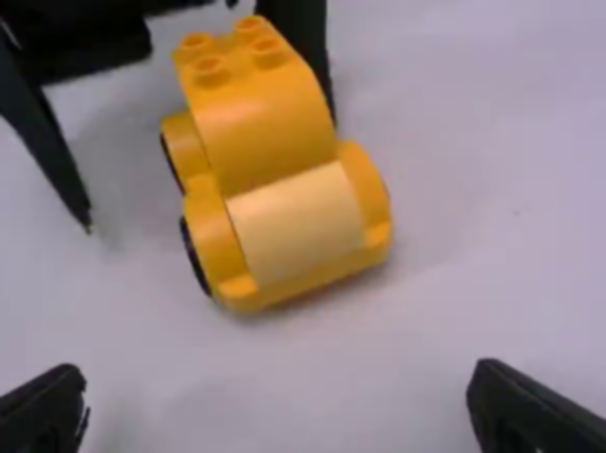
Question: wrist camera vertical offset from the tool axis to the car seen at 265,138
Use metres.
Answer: up: 0.050 m

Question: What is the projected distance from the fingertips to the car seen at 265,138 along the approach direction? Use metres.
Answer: ~0.033 m

